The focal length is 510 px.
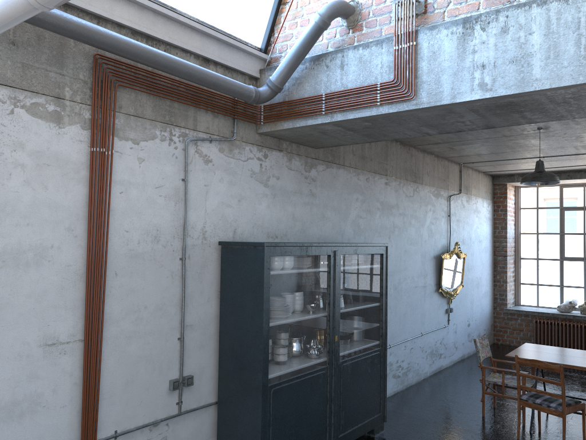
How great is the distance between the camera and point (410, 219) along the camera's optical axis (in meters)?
8.24

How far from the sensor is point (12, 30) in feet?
11.1

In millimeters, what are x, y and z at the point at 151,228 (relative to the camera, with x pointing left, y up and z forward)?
(1181, -69, 4233)

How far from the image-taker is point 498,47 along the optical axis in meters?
3.82

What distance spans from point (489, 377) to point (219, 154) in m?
4.96

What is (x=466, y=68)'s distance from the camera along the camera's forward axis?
13.0 feet

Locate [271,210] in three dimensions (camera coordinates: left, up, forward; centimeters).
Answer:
(23, 10, 547)

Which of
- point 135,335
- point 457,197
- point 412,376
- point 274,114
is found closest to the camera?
point 135,335

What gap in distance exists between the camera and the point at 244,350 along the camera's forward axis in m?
4.56

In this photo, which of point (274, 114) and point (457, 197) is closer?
point (274, 114)

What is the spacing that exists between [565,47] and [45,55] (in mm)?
3632

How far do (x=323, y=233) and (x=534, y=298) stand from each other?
8.02 metres

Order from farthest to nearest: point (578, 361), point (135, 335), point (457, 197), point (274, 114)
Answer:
point (457, 197)
point (578, 361)
point (274, 114)
point (135, 335)

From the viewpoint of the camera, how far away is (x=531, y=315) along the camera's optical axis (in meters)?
11.3

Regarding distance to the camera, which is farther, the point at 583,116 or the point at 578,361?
the point at 578,361

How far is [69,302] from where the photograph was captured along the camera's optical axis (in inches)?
144

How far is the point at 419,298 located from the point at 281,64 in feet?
16.8

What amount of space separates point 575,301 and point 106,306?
34.7 feet

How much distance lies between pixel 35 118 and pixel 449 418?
19.7 feet

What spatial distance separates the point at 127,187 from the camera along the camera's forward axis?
13.3 ft

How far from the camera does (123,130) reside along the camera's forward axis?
4.03 m

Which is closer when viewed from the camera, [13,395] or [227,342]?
[13,395]

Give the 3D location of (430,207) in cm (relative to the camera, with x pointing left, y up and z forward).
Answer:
(-240, 23, 890)
